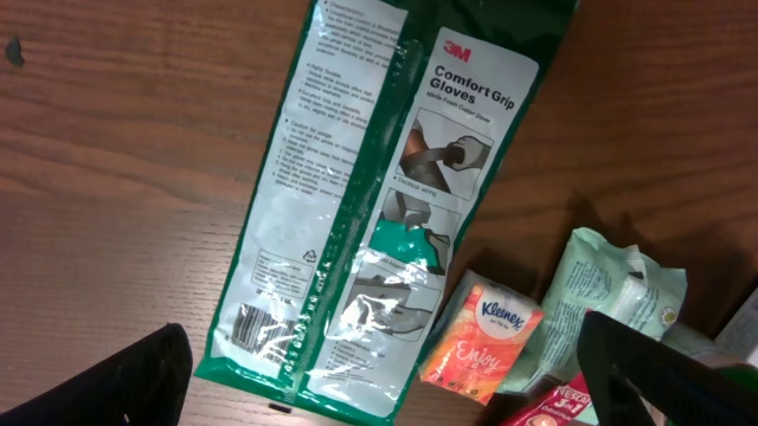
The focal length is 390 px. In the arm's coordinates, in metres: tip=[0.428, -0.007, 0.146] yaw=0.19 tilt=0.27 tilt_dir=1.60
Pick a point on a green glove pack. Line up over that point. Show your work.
Green glove pack: pixel (354, 213)
Where the gripper would land: (366, 232)
Error right in the image: about -0.007 m
Error up in the image: about 0.012 m
Image right, in the arm's axes = (cos(yaw), sin(yaw)) = (cos(0.19), sin(0.19)) = (0.982, 0.189)
Image up, in the arm's axes = (-sin(yaw), cos(yaw)) = (-0.189, 0.982)
Move = error right * image right + error up * image up = -0.007 * (0.982, 0.189) + 0.012 * (-0.189, 0.982) = (-0.009, 0.010) m
New position = tip + move = (0.428, -0.007) + (-0.009, 0.010) = (0.419, 0.003) m
Length of the move = sqrt((-0.009)^2 + 0.010^2) = 0.013 m
Lined up before moving (within 0.02 m)? 0.013 < 0.02, so yes
